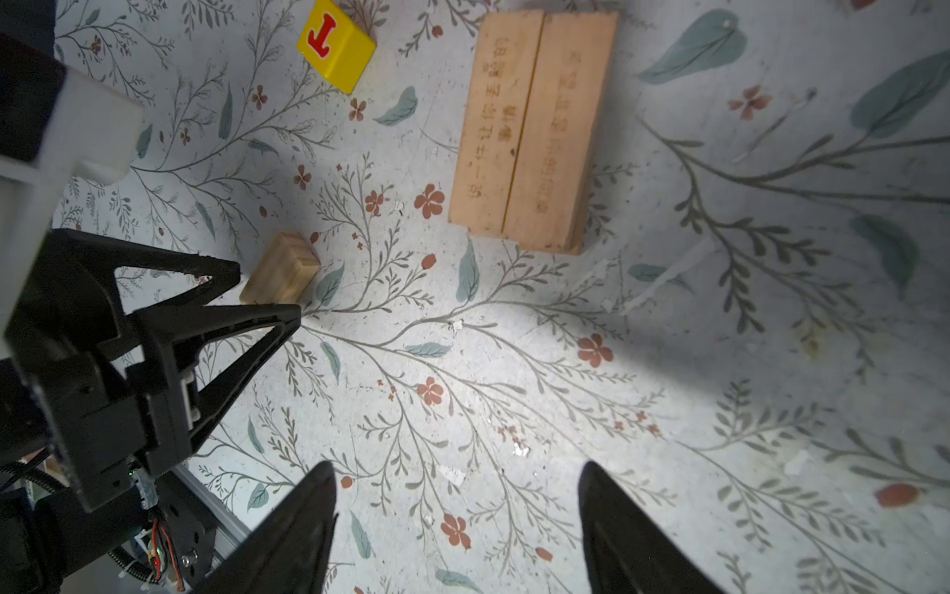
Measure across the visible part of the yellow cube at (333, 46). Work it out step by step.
Real size: about 2.9 cm
Endpoints: (314, 67), (355, 24)
Apparent size = sqrt((355 - 314)^2 + (67 - 24)^2) = 59 px
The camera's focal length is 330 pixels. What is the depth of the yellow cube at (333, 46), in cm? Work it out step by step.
Depth = focal length * real size / apparent size = 330 * 2.9 / 59 = 16.2 cm
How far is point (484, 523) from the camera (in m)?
0.178
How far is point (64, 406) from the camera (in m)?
0.108
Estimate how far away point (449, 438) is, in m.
0.182
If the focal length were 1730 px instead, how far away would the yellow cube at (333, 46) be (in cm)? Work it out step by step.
Depth = focal length * real size / apparent size = 1730 * 2.9 / 59 = 85.0 cm
